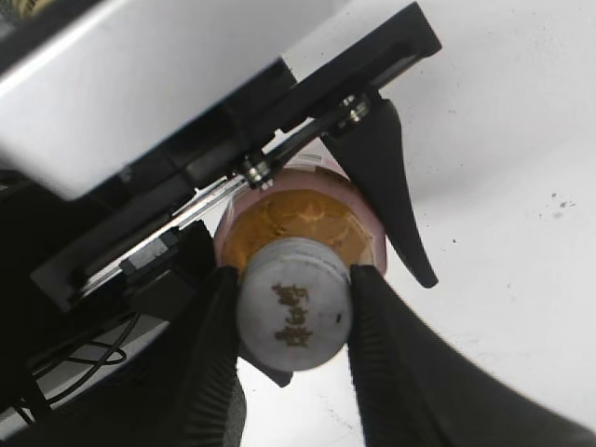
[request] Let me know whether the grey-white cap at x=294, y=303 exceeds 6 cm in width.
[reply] no
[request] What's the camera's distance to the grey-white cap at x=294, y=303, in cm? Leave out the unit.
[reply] 10.7
